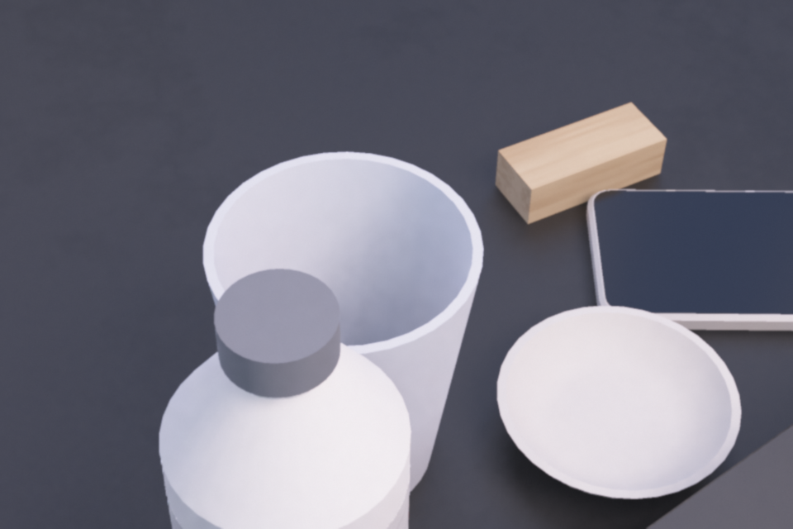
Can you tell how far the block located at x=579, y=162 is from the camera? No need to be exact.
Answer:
591 mm
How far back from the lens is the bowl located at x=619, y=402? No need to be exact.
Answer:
528 mm
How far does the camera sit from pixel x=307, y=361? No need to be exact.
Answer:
349 mm
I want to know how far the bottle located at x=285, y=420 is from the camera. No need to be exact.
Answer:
361 mm
